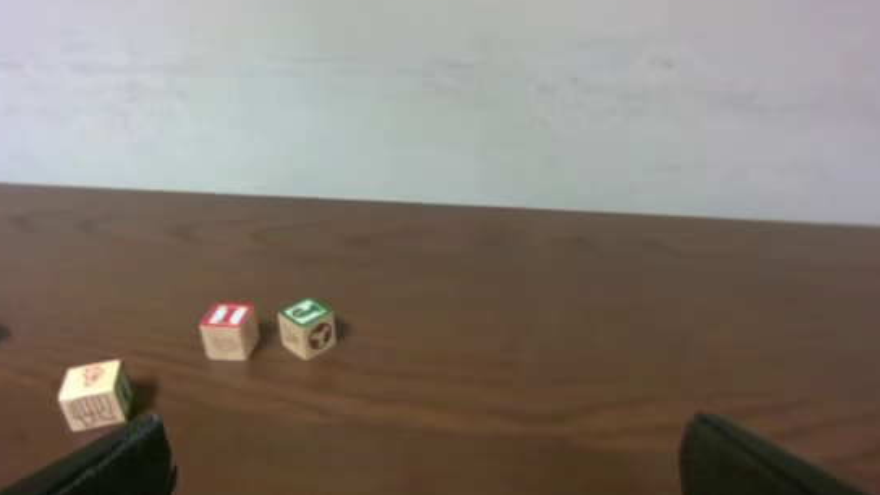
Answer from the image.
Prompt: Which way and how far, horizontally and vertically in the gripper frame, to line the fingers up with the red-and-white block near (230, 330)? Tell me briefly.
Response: Move 0.133 meters left and 0.125 meters down.

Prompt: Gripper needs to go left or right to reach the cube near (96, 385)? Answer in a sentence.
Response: In this image, the cube near (96, 385) sits on the gripper's left.

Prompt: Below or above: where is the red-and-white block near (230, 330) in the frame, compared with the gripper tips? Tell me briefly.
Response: The red-and-white block near (230, 330) appears above the gripper tips in the frame.

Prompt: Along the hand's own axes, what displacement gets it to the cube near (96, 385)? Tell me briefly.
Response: Go 0.194 meters left, 0.126 meters down and 0.181 meters forward.

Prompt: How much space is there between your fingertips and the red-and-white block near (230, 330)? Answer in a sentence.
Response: The distance from the fingertips to the red-and-white block near (230, 330) is 0.303 meters.

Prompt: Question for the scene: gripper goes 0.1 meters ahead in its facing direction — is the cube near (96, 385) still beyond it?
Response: yes

